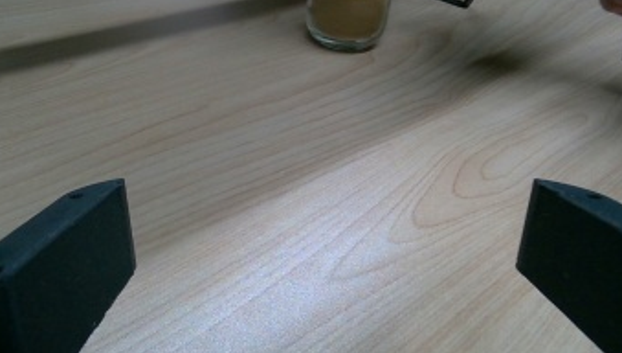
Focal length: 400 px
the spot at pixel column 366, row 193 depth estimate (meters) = 0.18
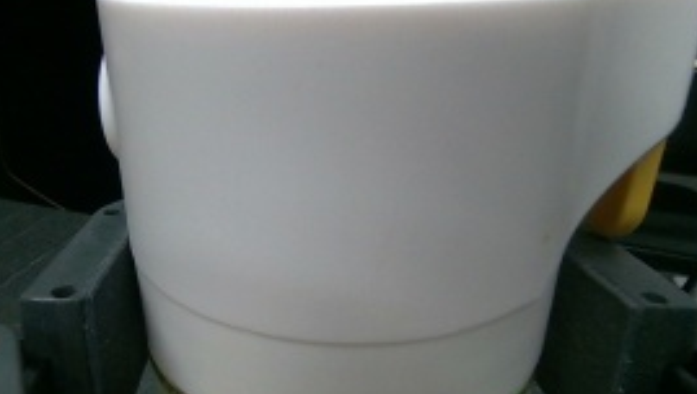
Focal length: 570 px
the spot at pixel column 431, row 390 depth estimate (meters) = 0.07
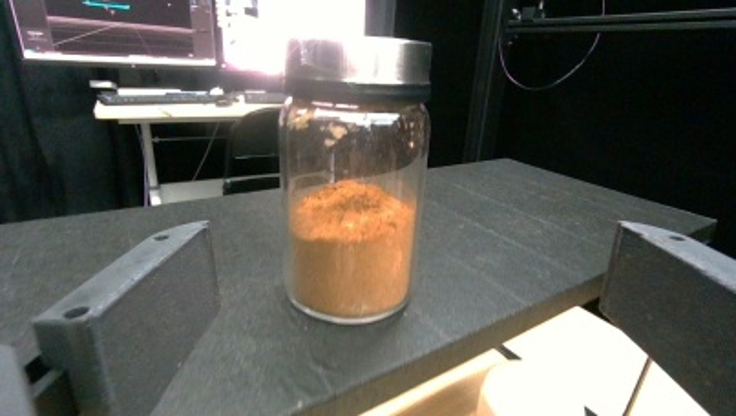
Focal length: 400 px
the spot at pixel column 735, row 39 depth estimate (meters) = 0.83
